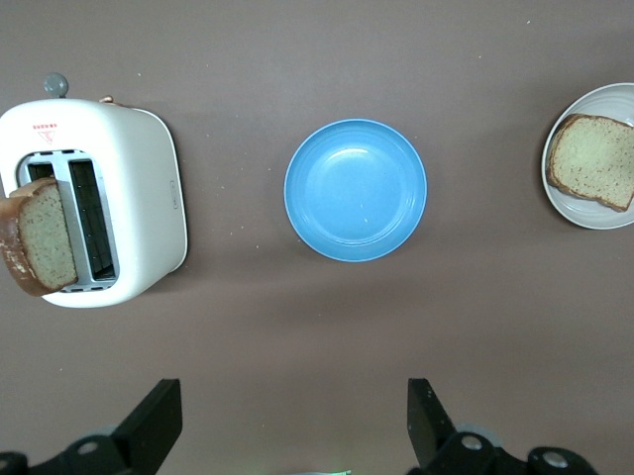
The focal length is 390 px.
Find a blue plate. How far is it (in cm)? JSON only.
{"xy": [355, 191], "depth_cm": 54.8}
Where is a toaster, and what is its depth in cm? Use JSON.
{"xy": [139, 203], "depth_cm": 41.2}
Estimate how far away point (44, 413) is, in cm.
62.8
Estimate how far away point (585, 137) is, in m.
0.522
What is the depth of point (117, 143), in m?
0.391
